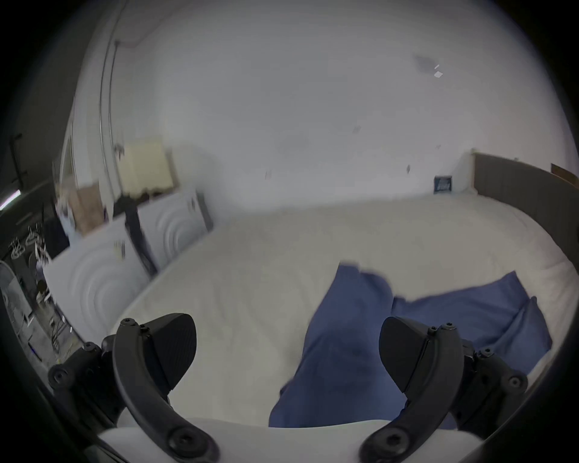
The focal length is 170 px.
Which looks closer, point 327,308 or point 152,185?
point 327,308

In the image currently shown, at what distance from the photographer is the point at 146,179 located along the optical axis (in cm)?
95.4

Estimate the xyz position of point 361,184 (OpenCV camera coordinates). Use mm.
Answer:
(478, -319, 1061)

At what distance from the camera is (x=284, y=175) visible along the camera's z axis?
45.19 inches

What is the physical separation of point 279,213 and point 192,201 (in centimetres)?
67.4

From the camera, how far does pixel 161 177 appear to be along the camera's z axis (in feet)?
3.587

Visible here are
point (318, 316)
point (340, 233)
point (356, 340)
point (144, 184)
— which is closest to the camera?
point (356, 340)

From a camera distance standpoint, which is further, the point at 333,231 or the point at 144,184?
the point at 144,184

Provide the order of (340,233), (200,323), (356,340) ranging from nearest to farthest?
(356,340) → (200,323) → (340,233)

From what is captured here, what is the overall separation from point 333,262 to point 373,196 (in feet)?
2.527

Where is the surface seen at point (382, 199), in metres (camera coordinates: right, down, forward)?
(0.640, -0.226, 1.063)

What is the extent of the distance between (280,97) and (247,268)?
1.070m

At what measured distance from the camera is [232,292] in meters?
0.498

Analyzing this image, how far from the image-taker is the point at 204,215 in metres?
1.435

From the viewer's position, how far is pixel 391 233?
1.986 ft

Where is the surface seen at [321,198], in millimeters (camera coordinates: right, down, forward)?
(222, -233, 1161)

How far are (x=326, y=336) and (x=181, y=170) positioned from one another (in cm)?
164.1

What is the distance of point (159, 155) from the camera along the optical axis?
104.4 cm

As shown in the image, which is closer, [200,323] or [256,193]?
[200,323]

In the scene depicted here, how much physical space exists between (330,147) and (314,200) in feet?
1.222

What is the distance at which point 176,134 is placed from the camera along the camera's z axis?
115.1 centimetres

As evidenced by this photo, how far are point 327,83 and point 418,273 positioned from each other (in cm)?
115.6

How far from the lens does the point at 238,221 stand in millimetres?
1207
